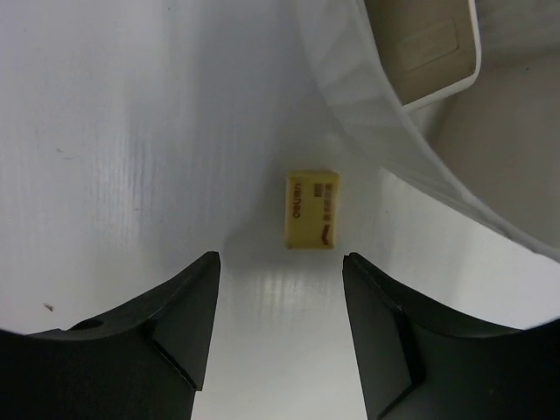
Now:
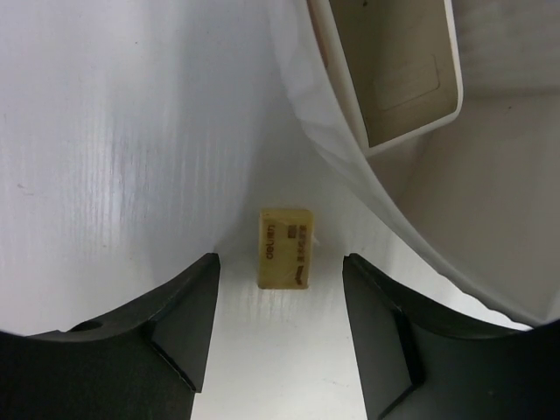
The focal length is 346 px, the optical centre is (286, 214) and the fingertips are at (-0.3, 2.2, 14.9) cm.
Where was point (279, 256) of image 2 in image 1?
[306, 215]
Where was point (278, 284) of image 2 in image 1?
[304, 244]
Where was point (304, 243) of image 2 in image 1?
[330, 202]
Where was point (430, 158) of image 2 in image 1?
[451, 122]
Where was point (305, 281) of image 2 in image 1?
[331, 241]
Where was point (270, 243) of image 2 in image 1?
[297, 202]
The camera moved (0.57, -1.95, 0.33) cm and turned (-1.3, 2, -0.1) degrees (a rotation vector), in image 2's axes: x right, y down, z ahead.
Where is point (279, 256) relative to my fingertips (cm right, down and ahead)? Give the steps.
Match in image 1: (306, 215)
Lens distortion: small
Without the rotation = (306, 215) rotated by (1.3, -2, 0.1) degrees = (294, 207)
Shift in y = 207 - 256 = -49 px
Pixels from centre = 207 - 214 = -7 px
Depth = (focal length * move down - pixels from centre * move ahead) / shift = (346 * (-1.95) - (-7) * 0.33) / (-49) = (-674.7 - (-2.31)) / (-49) = -672.39 / (-49) = 13.7 cm
Right of the camera = (x - centre x) * depth / focal length = (279 - 286) * 13.7 / 346 = -0.3 cm
Down from the camera = (y - centre y) * depth / focal length = (256 - 214) * 13.7 / 346 = 1.7 cm
From the fingertips = (right, down, depth) - fingertips = (-0.3, 1.7, 13.7) - (-0.3, 2.2, 14.9) = (0.0, -0.5, -1.2) cm
Between the fingers? maybe
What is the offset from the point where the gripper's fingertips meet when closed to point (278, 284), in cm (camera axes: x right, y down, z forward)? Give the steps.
Match in image 1: (304, 244)
Lens distortion: small
Without the rotation = (304, 244) rotated by (1.3, -2, 0.1) degrees = (292, 236)
Shift in y = 236 - 284 = -48 px
Pixels from centre = 236 - 214 = 22 px
Depth = (focal length * move down - pixels from centre * move ahead) / shift = (346 * (-1.95) - 22 * 0.33) / (-48) = (-674.7 - 7.26) / (-48) = -681.96 / (-48) = 14.2 cm
Right of the camera = (x - centre x) * depth / focal length = (278 - 286) * 14.2 / 346 = -0.3 cm
Down from the camera = (y - centre y) * depth / focal length = (284 - 214) * 14.2 / 346 = 2.9 cm
From the fingertips = (right, down, depth) - fingertips = (-0.3, 2.9, 14.2) - (-0.3, 2.2, 14.9) = (0.0, 0.7, -0.7) cm
Between the fingers? yes
